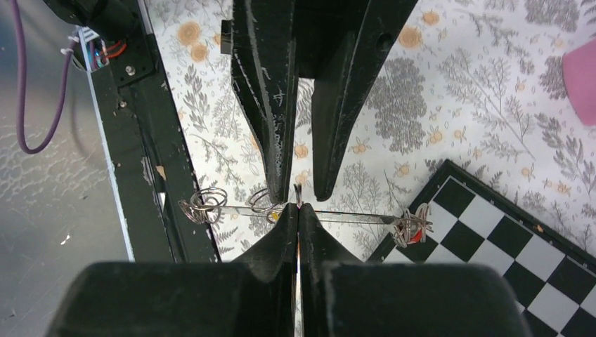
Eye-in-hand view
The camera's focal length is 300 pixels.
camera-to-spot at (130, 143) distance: 460 millimetres
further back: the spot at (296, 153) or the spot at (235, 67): the spot at (296, 153)
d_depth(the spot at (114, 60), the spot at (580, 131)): 127 millimetres
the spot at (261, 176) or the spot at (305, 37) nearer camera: the spot at (305, 37)
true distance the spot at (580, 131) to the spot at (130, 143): 600 millimetres
